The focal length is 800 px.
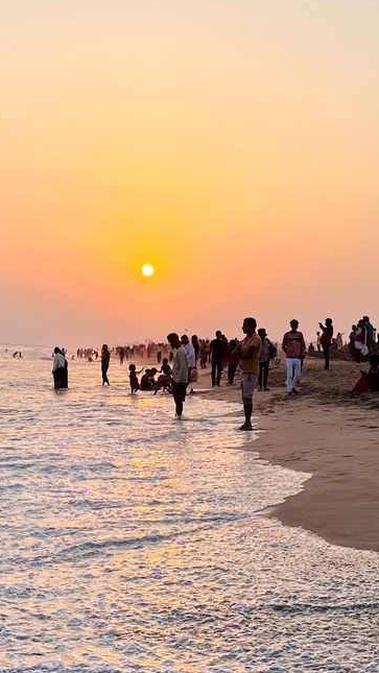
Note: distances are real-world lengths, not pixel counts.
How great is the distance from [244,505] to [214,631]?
4.27 meters

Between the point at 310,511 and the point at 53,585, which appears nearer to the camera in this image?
the point at 53,585

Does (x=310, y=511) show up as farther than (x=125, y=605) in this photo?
Yes

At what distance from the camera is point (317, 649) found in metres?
4.60

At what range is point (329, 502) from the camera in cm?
911

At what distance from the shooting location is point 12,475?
11535 millimetres

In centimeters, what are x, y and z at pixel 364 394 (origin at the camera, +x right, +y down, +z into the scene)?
(496, 171, 2292)

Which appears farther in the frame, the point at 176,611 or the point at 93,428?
the point at 93,428

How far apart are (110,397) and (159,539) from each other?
24.7 meters

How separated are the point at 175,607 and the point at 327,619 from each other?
1.02 m

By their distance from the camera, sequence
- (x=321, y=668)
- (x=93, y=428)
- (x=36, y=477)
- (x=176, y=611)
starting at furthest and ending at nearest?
(x=93, y=428)
(x=36, y=477)
(x=176, y=611)
(x=321, y=668)

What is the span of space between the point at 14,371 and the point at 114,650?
56694 mm

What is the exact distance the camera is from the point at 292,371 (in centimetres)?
2541

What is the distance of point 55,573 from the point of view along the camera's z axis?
20.7 ft

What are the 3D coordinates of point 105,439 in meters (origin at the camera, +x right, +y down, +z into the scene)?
(-1.72, 2.16, 16.44)

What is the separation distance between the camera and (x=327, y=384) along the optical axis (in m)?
27.1

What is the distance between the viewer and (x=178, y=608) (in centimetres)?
540

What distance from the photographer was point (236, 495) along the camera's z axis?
9.89 metres

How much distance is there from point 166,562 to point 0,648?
224 cm

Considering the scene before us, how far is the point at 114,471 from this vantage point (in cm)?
1203

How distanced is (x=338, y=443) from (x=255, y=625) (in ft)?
31.5

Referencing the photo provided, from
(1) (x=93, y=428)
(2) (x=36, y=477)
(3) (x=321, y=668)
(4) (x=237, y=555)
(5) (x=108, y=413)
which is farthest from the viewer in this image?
(5) (x=108, y=413)

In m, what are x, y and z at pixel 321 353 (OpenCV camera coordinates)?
(7.25, 1.03, 44.82)
